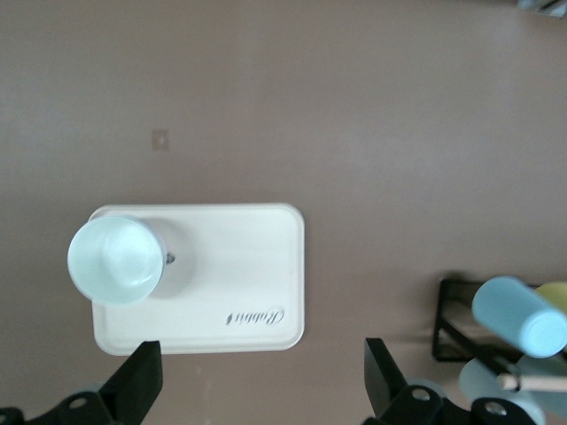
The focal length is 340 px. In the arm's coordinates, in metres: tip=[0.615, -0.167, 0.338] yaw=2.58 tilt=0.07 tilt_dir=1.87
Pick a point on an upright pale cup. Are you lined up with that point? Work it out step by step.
Upright pale cup: at (115, 260)
Going straight down, the gripper lands at: (266, 227)
Gap right in the picture ~ -0.214 m
Gap up in the picture ~ -0.039 m
Picture right, in the arm's axes = (cos(yaw), sin(yaw)) = (cos(2.58), sin(2.58)) = (-0.846, 0.533)
Picture up, in the arm's axes = (-sin(yaw), cos(yaw)) = (-0.533, -0.846)
Move = gap right * picture right + gap up * picture up = -0.214 * (-0.846, 0.533) + (-0.039) * (-0.533, -0.846) = (0.202, -0.081) m
New position = tip + move = (0.615, -0.167) + (0.202, -0.081) = (0.817, -0.248) m
Length of the move = sqrt(0.202**2 + (-0.081)**2) = 0.218 m
Lined up (within 0.02 m)? 0.218 >= 0.02, so no
